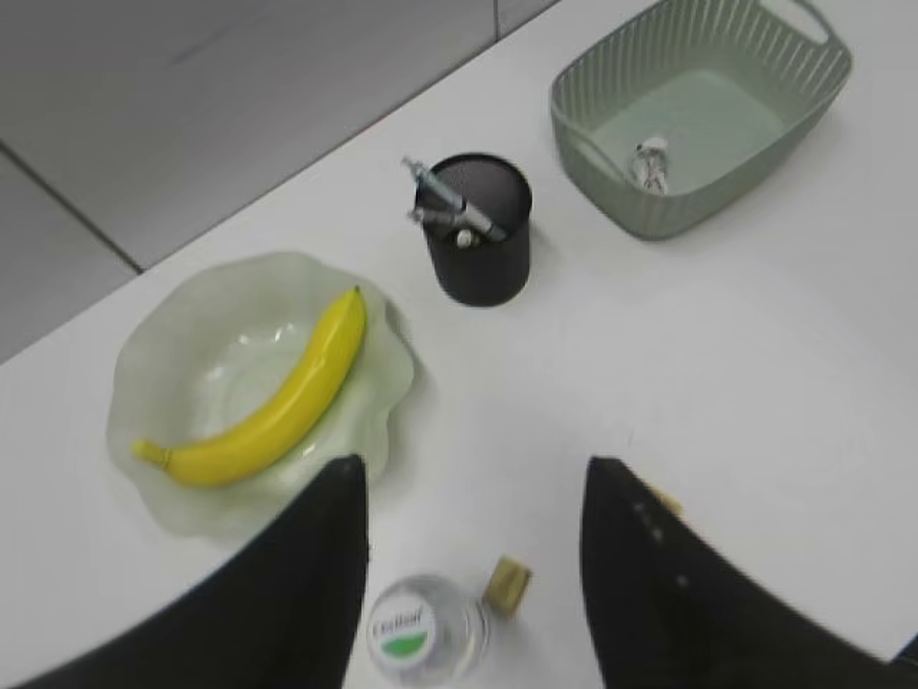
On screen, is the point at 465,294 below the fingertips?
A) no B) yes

A

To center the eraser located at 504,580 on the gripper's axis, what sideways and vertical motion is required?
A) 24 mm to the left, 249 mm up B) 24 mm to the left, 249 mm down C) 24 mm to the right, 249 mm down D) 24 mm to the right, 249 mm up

C

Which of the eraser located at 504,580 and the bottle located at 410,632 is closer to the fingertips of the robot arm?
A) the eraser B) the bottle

B

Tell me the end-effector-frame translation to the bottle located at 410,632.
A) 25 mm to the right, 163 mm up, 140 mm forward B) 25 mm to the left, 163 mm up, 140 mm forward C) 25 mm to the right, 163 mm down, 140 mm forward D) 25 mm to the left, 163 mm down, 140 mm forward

D

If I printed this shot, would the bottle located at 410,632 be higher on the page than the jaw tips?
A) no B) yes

A

